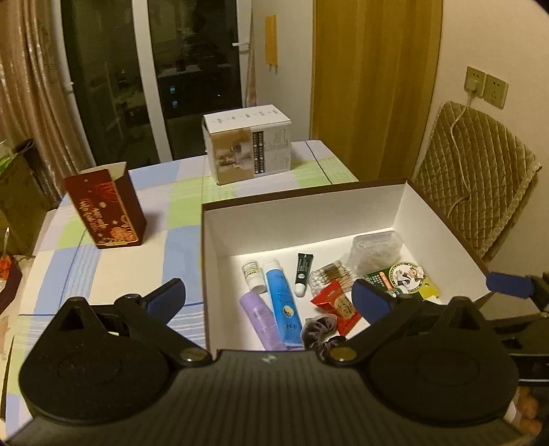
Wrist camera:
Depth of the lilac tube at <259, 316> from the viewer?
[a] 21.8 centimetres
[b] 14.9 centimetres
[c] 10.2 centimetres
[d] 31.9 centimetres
d

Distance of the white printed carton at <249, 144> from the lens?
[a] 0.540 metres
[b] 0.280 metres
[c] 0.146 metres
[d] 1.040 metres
a

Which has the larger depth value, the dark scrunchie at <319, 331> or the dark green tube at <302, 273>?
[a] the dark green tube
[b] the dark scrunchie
a

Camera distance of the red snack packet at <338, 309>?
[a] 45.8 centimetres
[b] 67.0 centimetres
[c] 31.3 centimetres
c

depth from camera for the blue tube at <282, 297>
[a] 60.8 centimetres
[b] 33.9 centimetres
b

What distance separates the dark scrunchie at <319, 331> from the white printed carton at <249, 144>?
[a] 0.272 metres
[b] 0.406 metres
b

